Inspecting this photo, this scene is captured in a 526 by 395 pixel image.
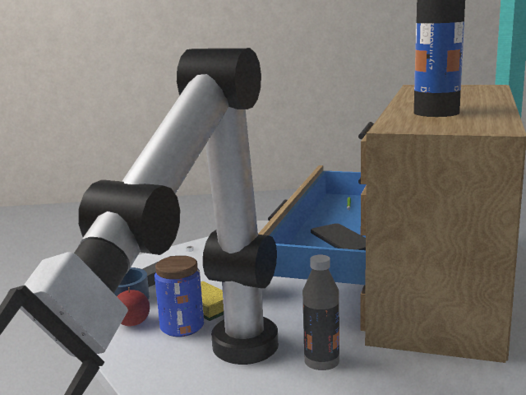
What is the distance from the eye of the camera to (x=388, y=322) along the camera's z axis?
1026 mm

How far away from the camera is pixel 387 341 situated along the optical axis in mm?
1037

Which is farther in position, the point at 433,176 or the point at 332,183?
the point at 332,183

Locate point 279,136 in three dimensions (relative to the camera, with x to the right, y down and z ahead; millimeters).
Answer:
(106, -405, 4166)

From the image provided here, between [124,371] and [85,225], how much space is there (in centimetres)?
34.9

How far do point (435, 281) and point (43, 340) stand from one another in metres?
1.92

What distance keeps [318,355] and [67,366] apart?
157.1 cm

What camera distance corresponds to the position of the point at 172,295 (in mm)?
1075

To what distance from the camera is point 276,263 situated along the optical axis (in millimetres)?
1082

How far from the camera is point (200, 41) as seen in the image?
12.971 feet

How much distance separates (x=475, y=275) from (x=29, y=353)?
192.6cm

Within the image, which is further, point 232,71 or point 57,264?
point 232,71

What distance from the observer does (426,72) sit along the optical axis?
3.383 ft

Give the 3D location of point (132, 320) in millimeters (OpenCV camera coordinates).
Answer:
(-233, 219, 1124)

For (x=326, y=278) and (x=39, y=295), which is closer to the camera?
(x=39, y=295)

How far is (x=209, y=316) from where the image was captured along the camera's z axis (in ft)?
3.78

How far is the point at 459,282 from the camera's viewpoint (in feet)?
3.18
